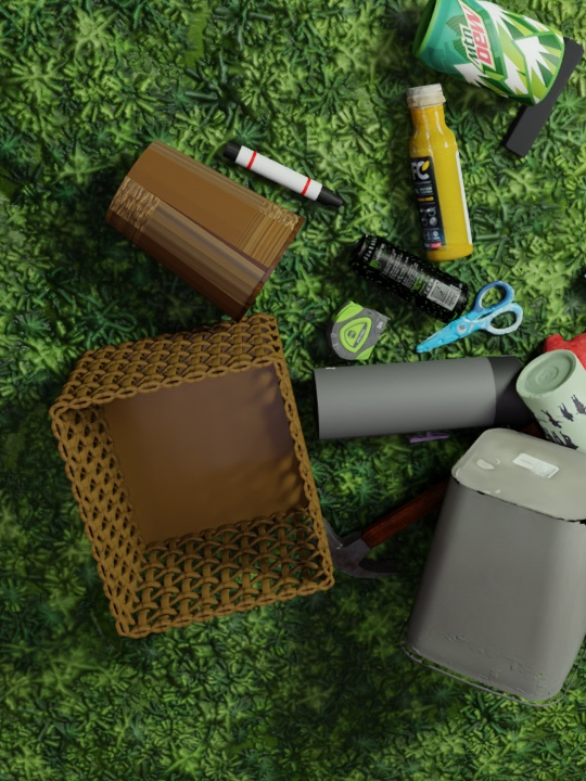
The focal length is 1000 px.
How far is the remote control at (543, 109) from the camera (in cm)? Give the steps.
Edges: (577, 42), (511, 152)
True span across the line of sight ≈ 14.3 cm
Apparent span = sqrt((577 - 511)^2 + (152 - 42)^2) = 128 px
Depth = focal length * true span / apparent span = 1000 * 14.3 / 128 = 111.7 cm
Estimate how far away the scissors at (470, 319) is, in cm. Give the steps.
Edges: (416, 346), (521, 323)
True span across the line of sight ≈ 12.6 cm
Apparent span = sqrt((521 - 416)^2 + (346 - 323)^2) = 107 px
Depth = focal length * true span / apparent span = 1000 * 12.6 / 107 = 117.8 cm
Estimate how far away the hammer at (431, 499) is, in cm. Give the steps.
Edges: (326, 537), (543, 434)
True span across the line of sight ≈ 28.7 cm
Apparent span = sqrt((543 - 326)^2 + (537 - 434)^2) = 240 px
Depth = focal length * true span / apparent span = 1000 * 28.7 / 240 = 119.6 cm
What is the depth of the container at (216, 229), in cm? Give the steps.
Edges: (124, 177), (273, 271)
True span across the line of sight ≈ 18.3 cm
Apparent span = sqrt((273 - 124)^2 + (271 - 177)^2) = 176 px
Depth = focal length * true span / apparent span = 1000 * 18.3 / 176 = 104.0 cm
